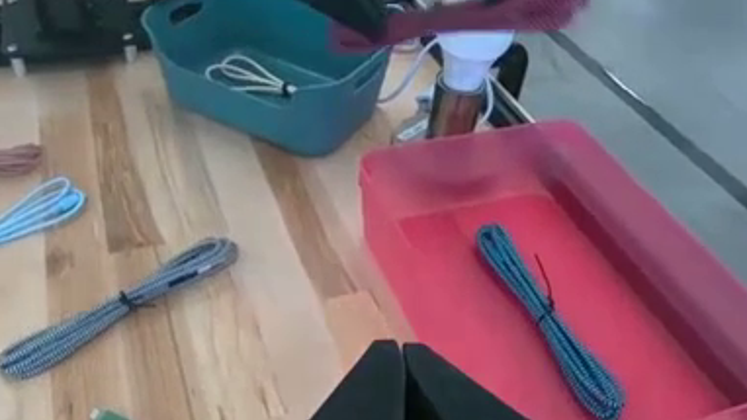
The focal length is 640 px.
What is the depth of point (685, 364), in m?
0.414
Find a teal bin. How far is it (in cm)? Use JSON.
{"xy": [247, 20], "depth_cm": 63.7}
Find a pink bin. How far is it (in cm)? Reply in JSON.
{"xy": [706, 360], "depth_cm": 40.4}
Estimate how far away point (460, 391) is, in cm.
8.5
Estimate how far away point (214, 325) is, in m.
0.419
